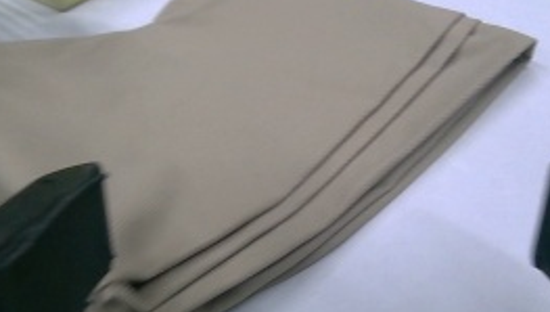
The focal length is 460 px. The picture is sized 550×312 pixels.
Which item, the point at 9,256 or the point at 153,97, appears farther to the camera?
the point at 153,97

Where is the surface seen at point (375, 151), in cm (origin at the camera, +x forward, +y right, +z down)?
(18.4, 4.1, -0.2)

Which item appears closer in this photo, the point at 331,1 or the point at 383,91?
the point at 383,91

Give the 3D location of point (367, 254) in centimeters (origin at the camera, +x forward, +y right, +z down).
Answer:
(15.3, 3.1, 3.3)

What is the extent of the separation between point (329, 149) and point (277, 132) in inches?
1.04

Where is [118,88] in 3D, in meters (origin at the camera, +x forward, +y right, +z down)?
(0.225, -0.077, -0.033)

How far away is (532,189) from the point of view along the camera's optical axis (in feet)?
0.53

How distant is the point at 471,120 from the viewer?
0.19 metres

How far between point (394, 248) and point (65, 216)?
0.365ft

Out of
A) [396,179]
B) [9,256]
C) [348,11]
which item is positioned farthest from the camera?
[348,11]

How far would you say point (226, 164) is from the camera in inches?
7.47

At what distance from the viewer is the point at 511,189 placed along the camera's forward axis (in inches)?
6.46

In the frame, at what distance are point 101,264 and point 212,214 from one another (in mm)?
85

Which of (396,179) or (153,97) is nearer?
(396,179)

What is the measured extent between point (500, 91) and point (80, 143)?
0.19 m

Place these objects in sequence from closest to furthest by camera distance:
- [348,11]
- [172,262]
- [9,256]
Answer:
[9,256], [172,262], [348,11]

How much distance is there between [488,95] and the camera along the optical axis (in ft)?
0.66

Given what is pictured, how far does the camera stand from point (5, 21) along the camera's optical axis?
0.33m

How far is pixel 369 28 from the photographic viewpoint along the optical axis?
23.8cm

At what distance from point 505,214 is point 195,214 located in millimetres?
111

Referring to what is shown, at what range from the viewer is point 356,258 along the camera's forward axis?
153mm

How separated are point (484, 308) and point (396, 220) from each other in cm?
4.0

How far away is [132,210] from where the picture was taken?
0.556 ft
